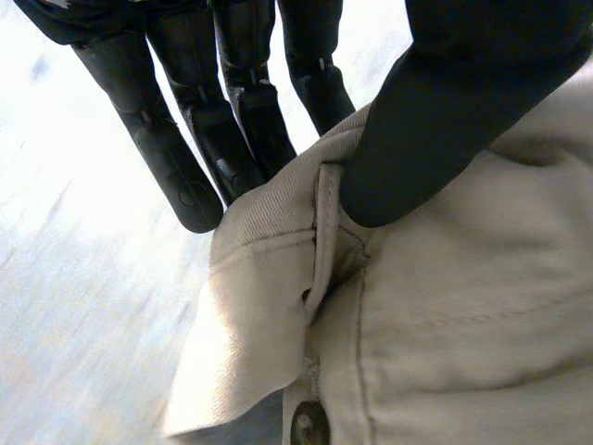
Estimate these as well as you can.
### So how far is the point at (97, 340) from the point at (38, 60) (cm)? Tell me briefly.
Just about 56.5 cm.

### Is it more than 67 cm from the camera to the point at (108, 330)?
No.

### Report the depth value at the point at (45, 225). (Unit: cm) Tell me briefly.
Depth: 58.2 cm.

